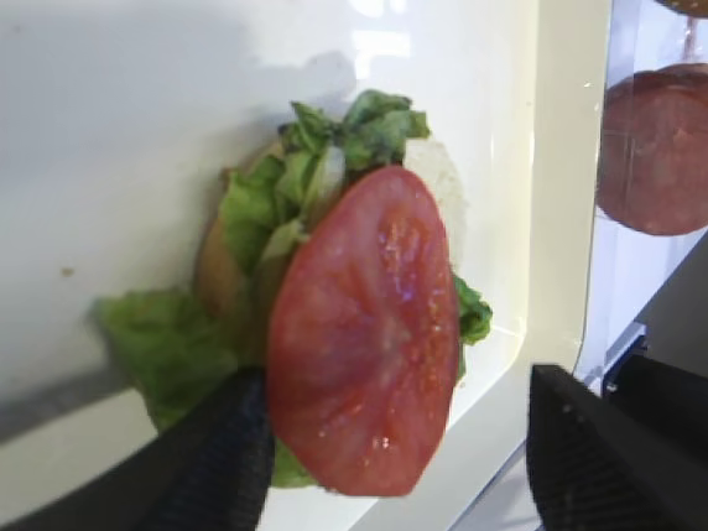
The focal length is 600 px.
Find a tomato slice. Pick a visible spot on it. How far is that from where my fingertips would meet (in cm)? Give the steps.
Where the fingertips would meet: at (402, 408), depth ≈ 12.1 cm
Tomato slice: at (364, 343), depth ≈ 12.1 cm
Forward = object depth − fingertip depth = 12.1 − 12.1 = 0.0 cm
Right of the fingertips ≈ -0.8 cm
Down from the fingertips ≈ -1.3 cm
Total distance = √(forward² + right² + down²) = √(0.0² + (-0.8)² + (-1.3)²) = 1.5 cm
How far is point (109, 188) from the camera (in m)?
0.117
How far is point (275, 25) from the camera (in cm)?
13.6
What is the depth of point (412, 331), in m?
0.133
